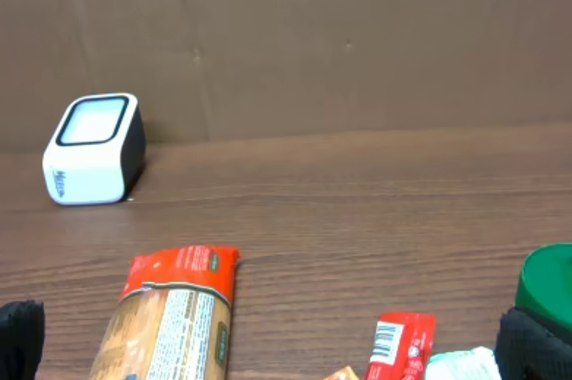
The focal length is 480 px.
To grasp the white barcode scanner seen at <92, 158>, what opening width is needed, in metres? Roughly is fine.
0.11 m

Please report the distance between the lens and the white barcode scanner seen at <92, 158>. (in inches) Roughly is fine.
20 in

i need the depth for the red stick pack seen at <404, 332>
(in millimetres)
274 mm

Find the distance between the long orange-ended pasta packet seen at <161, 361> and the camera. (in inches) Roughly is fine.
11 in

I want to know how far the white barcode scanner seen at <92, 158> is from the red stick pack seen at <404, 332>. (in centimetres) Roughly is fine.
37 cm

